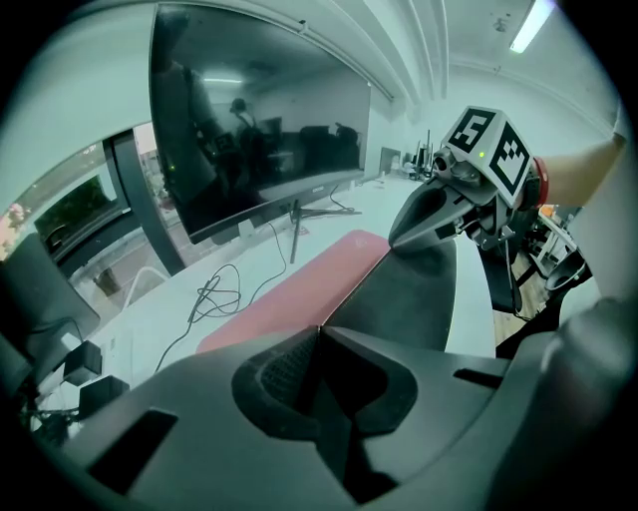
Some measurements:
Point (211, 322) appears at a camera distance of 20.2cm.
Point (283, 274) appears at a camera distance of 28.8cm.
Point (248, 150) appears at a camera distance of 20.2cm.
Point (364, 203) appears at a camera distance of 60.3cm.
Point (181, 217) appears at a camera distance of 16.6cm.
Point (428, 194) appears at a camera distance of 16.7cm.
